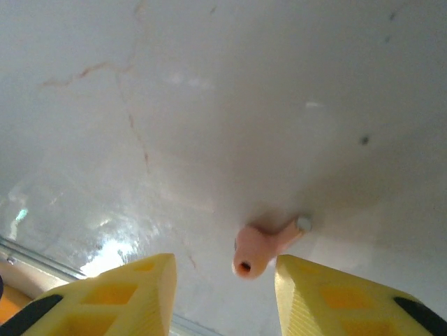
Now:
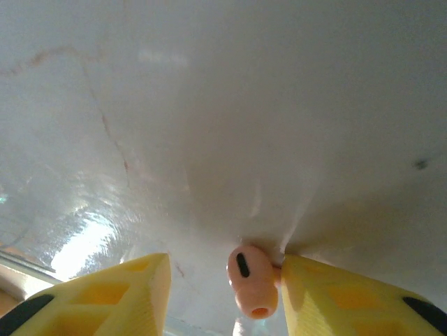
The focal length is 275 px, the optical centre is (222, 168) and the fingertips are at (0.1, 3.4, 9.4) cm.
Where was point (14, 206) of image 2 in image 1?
[48, 216]
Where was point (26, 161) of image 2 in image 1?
[60, 173]
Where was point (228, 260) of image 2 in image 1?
[235, 243]
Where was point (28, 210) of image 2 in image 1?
[60, 218]
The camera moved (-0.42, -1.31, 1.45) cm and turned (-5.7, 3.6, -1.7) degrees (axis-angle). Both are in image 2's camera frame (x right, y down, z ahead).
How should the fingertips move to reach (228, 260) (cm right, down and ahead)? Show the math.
Match in image 1: (235, 243)
Lens distortion: small
Corrected for the turn = (235, 243) rotated by (5.7, -3.6, 1.7) degrees = (216, 214)
Parallax in y = 214 − 260 = -46 px
Pixels from centre = 214 − 168 = 46 px
Depth = (focal length × move down − pixels from centre × move ahead) ÷ parallax = (275 × (-1.31) − 46 × 1.45) ÷ (-46) = (-360.25 − 66.7) ÷ (-46) = -426.95 ÷ (-46) = 9.3 cm
Right of the camera = (x − centre x) × depth ÷ focal length = (228 − 222) × 9.3 ÷ 275 = 0.2 cm
Down from the camera = (y − centre y) × depth ÷ focal length = (260 − 168) × 9.3 ÷ 275 = 3.1 cm
Offset = (right, down, depth) − fingertips = (0.2, 3.1, 9.3) − (0.1, 3.4, 9.4) = (0.1, -0.3, -0.1) cm
Would closing now pinch that exact spot? yes
